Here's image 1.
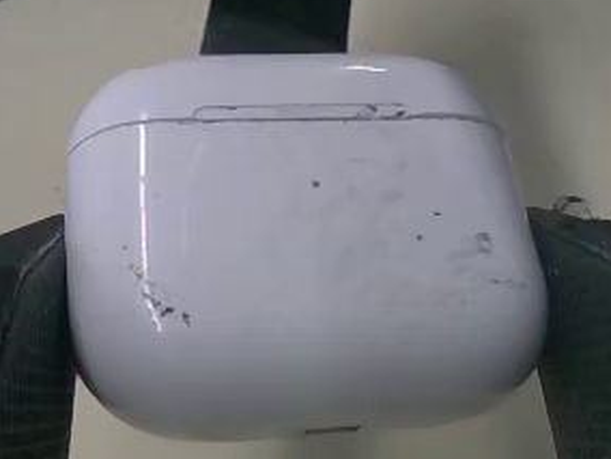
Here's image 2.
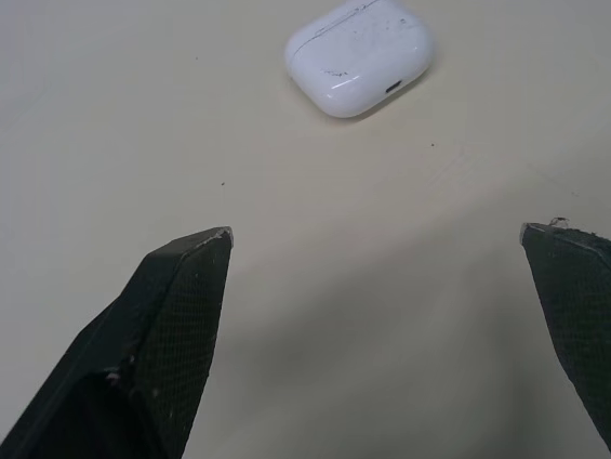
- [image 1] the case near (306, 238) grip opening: 1.9 inches
